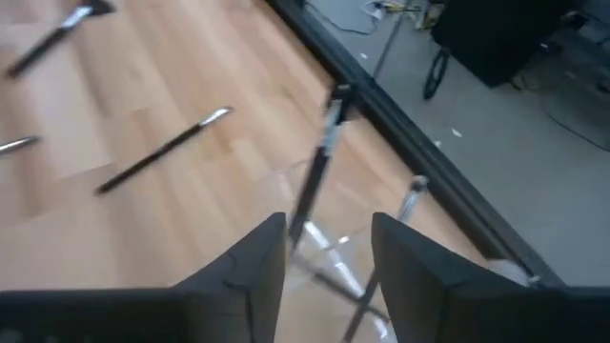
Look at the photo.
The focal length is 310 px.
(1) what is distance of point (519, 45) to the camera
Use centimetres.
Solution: It's about 196.6 centimetres away.
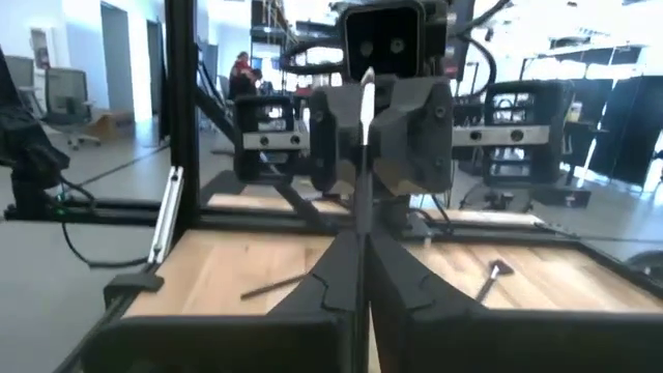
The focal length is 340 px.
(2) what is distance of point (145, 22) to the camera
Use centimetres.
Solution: It's about 445.6 centimetres away.
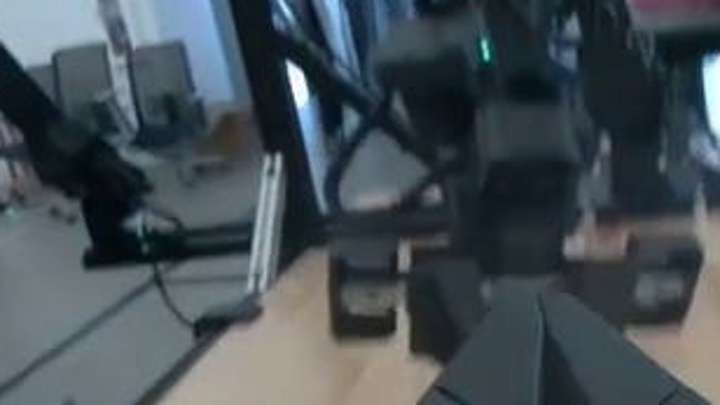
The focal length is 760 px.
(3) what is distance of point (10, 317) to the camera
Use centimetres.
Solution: It's about 339.0 centimetres away.
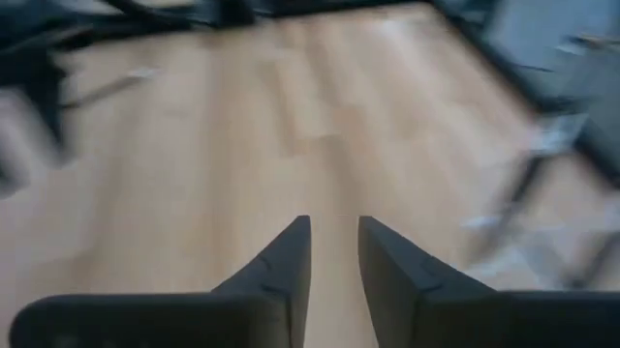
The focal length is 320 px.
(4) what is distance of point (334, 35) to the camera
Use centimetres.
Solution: It's about 50.1 centimetres away.
